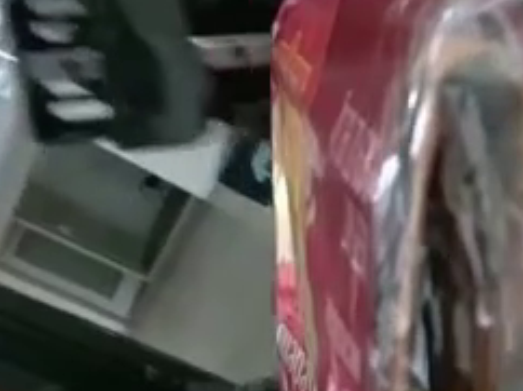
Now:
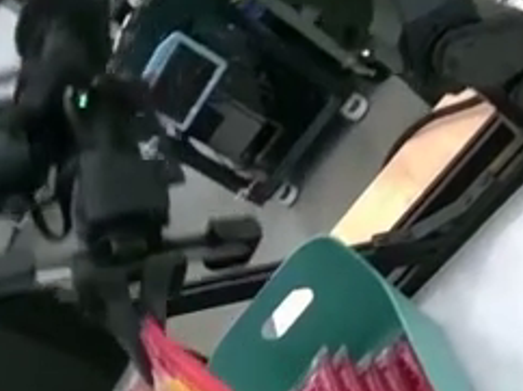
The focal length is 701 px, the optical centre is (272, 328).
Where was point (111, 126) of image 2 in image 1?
moved
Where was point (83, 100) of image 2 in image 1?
moved
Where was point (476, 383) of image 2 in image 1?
out of view
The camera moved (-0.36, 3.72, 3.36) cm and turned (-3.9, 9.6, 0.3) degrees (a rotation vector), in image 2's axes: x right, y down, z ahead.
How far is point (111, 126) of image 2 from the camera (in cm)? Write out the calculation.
Same point in image 1: it moved, so can't triangulate
Estimated depth ≈ 44.4 cm
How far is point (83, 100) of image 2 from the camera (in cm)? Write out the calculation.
Same point in image 1: it moved, so can't triangulate
Estimated depth ≈ 43.6 cm
